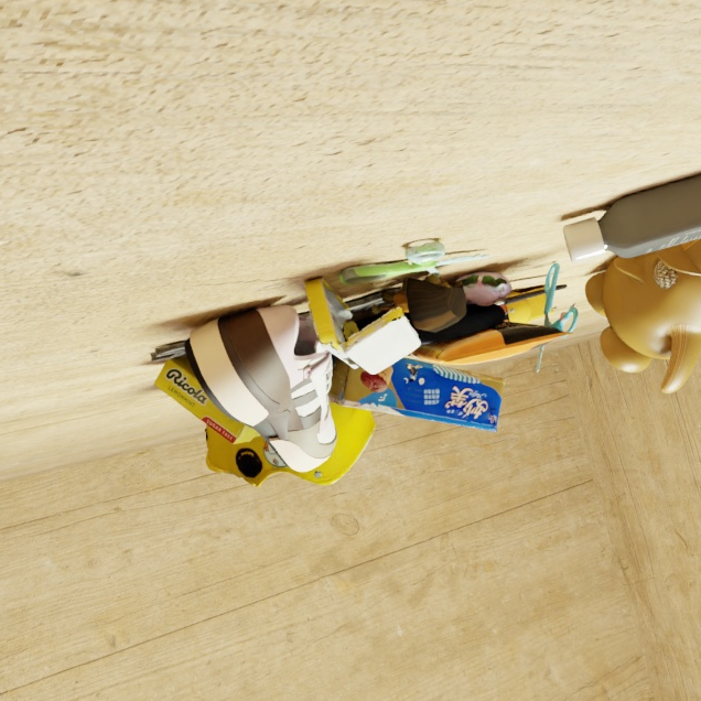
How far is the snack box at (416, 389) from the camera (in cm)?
123.9
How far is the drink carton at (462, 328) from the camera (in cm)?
131.4
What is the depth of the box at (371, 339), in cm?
95.3
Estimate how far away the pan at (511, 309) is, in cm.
121.3
